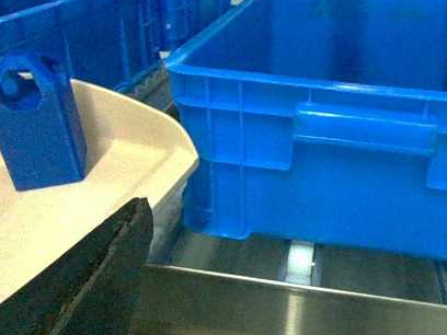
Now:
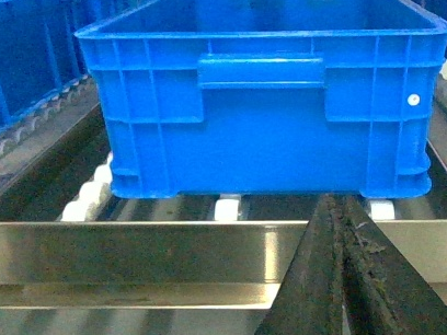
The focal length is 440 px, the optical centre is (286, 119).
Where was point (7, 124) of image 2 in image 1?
hidden
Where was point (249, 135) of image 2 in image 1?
[337, 188]
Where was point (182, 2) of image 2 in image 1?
[261, 10]
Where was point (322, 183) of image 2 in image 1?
[408, 245]
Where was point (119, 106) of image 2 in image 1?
[202, 143]
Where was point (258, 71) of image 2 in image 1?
[361, 130]
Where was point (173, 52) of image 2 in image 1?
[269, 96]
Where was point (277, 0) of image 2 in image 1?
[359, 10]
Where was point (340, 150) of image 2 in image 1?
[434, 216]
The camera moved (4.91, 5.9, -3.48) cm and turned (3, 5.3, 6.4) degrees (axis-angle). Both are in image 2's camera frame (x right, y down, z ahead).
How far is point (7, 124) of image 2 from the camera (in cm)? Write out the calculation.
Match in image 1: hidden, so can't triangulate
Depth ~ 58.7 cm
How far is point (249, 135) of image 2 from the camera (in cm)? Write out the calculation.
Match in image 1: (337, 188)
Lens distortion: small
With the camera's turn undone = (337, 188) rotated by (-3, -5.3, -6.4) degrees = (305, 207)
Disparity in y = 207 - 135 = 72 px
Pixels from centre = 207 - 119 = 88 px
Depth = (focal length * move down - pixels from centre * move ahead) / disparity = (440 * 5.9 - 88 * (-3.48)) / 72 = (2596 - (-306.24)) / 72 = 2902.24 / 72 = 40.3 cm
